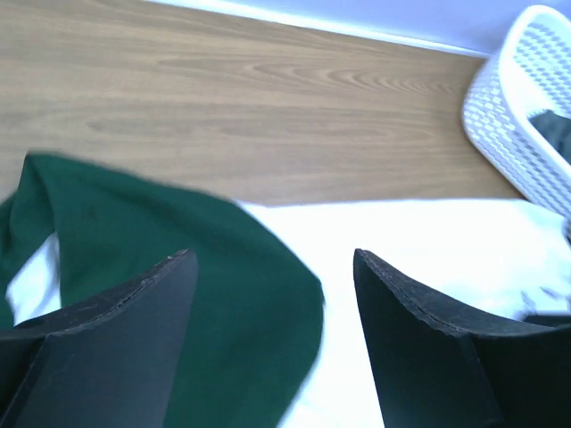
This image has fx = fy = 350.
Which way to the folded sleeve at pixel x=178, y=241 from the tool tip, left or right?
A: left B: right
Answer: A
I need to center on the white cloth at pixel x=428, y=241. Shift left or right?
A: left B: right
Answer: B
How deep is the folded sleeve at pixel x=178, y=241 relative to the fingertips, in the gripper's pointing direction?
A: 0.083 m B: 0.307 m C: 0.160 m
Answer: A
